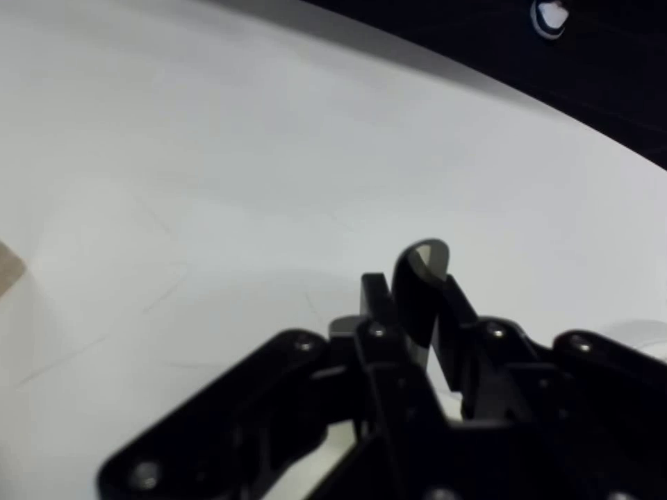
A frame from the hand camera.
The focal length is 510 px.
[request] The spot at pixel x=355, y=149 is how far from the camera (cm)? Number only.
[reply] 27.5
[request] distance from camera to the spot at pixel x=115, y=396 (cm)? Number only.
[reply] 20.6
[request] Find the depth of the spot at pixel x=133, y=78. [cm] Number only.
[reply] 24.6
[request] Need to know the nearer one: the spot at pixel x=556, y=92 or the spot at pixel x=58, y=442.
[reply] spot at pixel x=58, y=442
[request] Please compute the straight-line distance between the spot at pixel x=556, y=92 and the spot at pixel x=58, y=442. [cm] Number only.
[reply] 150.7
